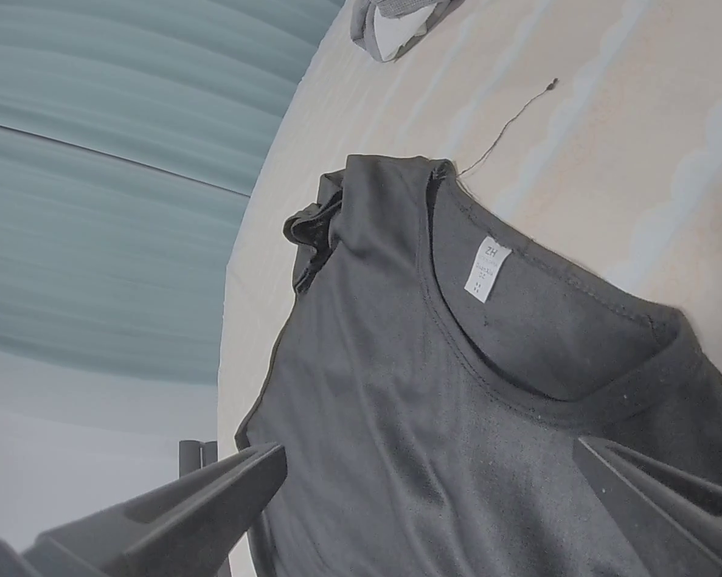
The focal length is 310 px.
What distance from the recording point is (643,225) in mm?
90

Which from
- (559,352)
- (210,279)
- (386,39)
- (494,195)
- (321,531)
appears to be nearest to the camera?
(559,352)

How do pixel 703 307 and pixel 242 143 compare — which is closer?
pixel 703 307

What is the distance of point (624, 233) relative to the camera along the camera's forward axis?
97mm

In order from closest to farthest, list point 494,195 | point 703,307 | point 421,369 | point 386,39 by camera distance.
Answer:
point 703,307 → point 494,195 → point 421,369 → point 386,39

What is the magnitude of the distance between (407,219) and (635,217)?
0.486 feet

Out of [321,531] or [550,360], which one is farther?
[321,531]

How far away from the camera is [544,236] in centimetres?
13.1

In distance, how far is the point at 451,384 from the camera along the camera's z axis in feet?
0.53

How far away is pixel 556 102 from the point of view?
0.13 meters

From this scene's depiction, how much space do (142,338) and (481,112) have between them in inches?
95.53

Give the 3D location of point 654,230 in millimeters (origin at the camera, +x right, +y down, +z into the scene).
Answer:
(109, -23, 86)

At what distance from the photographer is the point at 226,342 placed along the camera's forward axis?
3.270 feet

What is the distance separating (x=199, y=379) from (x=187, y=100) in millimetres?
1965

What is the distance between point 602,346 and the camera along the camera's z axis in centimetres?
9.7

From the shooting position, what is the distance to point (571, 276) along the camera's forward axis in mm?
114

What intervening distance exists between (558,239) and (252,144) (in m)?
1.57

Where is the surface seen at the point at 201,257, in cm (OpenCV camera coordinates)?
(-90.9, -17.2, 172.5)

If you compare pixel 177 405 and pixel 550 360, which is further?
pixel 177 405

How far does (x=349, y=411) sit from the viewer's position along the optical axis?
243mm

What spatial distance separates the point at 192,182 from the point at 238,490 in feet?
5.56

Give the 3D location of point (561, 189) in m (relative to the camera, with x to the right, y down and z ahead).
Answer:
(0.093, -0.048, 0.126)

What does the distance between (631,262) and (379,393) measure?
0.17 m
